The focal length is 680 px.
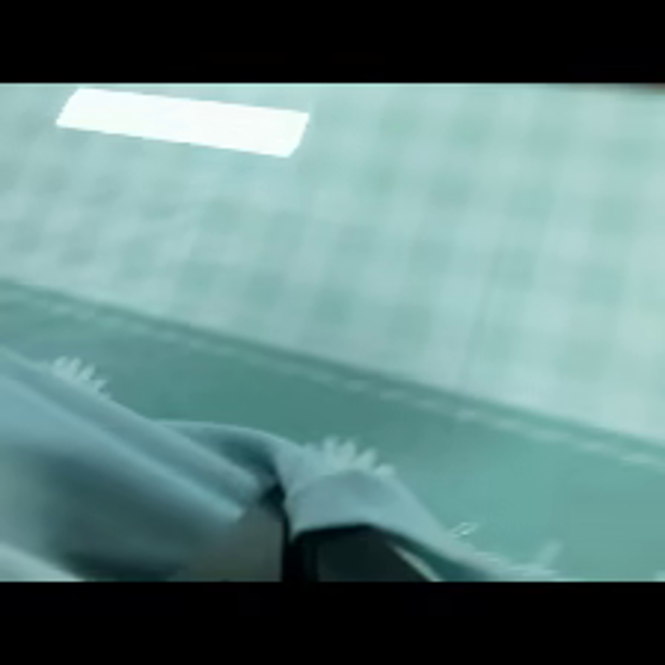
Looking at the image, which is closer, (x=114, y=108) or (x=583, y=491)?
(x=583, y=491)

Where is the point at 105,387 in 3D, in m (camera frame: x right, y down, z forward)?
(-0.191, 0.019, 0.710)

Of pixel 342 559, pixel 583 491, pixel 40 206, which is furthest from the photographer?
pixel 40 206

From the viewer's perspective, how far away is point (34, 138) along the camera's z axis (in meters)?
0.86

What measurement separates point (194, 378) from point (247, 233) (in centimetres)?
16.8

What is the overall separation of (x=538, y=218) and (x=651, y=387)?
18.8 cm

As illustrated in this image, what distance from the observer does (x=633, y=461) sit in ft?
1.81

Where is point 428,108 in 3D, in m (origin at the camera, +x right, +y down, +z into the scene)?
(0.149, -0.277, 0.723)

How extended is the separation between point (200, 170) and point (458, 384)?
382 millimetres

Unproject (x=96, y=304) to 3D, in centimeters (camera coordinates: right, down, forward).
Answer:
(-21.2, -7.2, 75.1)

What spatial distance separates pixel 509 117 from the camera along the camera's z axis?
0.70 m

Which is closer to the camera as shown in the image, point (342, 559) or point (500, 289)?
point (342, 559)

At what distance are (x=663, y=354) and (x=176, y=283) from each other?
1.546 feet

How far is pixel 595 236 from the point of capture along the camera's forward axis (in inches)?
24.67

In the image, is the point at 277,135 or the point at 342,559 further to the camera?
the point at 277,135

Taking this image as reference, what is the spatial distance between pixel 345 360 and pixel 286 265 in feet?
0.41

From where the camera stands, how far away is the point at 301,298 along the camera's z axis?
0.69m

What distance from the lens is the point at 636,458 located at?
554 millimetres

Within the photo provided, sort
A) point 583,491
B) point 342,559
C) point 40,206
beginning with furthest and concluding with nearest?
point 40,206, point 583,491, point 342,559

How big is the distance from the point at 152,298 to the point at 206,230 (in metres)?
0.10

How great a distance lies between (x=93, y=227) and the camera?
2.577ft

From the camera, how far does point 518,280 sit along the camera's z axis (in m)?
0.63

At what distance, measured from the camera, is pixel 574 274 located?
622 millimetres
